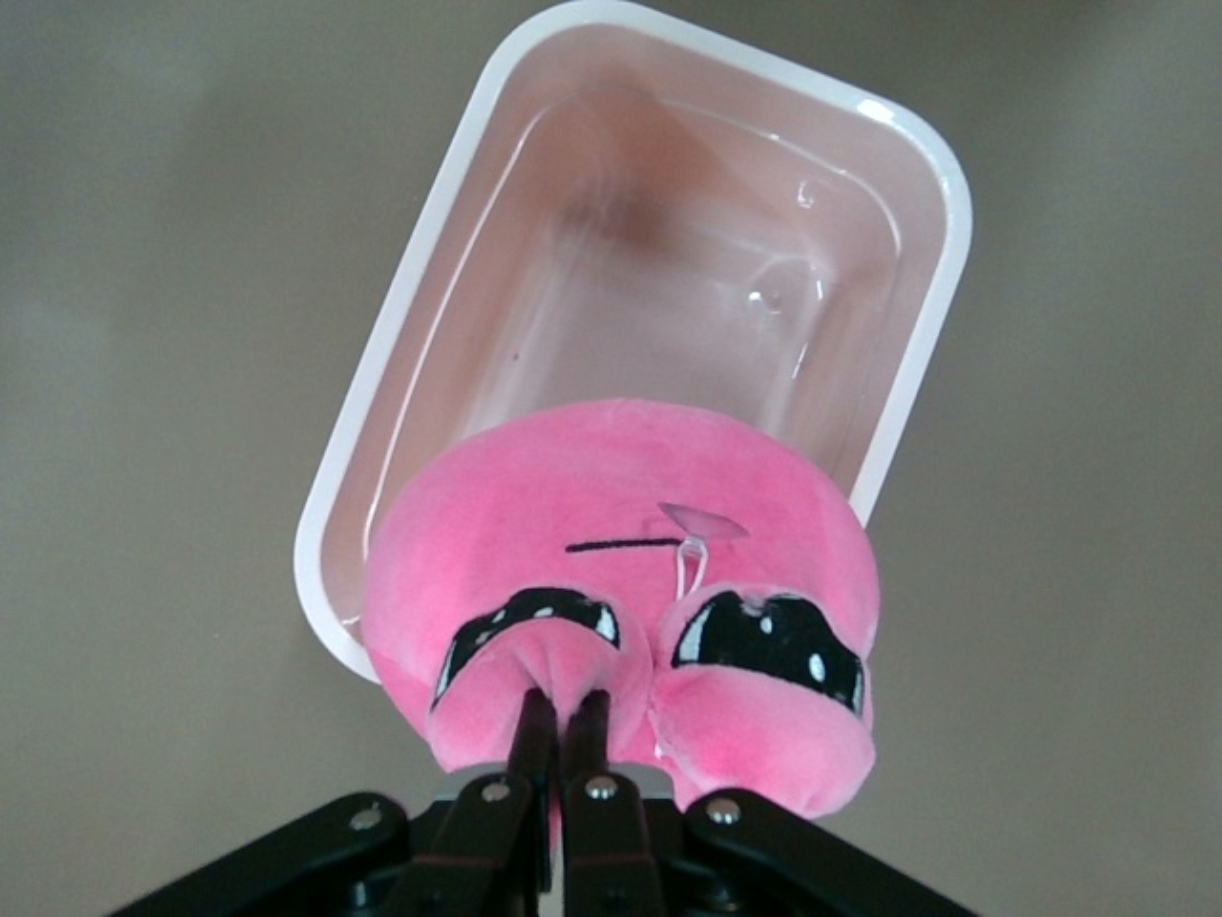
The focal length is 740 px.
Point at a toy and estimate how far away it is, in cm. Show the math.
Pixel: (646, 553)
Edge pixels: (367, 572), (876, 625)
Size in pixels = √((876 − 367)² + (625 − 572)²) = 512 px
Physical size ≈ 18.7 cm
Distance = focal length × physical size / size in pixels = 740 × 18.7 / 512 = 27.0 cm
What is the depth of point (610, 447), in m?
0.287
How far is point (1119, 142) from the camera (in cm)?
46.5
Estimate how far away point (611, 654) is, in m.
0.194
